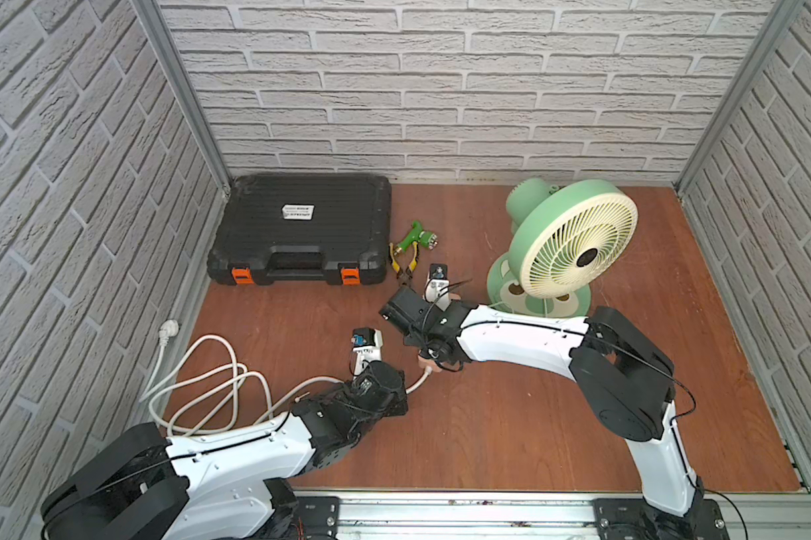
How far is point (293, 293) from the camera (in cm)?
102.4
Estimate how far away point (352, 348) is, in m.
0.761
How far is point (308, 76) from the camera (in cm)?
103.7
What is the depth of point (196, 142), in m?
1.123
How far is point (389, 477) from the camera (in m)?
0.804
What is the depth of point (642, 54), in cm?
99.5
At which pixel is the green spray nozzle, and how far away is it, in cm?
(417, 233), 109.4 cm
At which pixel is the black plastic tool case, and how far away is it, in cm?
(279, 227), 106.2 cm
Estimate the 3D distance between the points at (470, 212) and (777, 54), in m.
0.696
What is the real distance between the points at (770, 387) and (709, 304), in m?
0.186
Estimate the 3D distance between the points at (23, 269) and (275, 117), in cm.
59.9
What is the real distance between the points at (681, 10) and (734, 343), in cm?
65.9
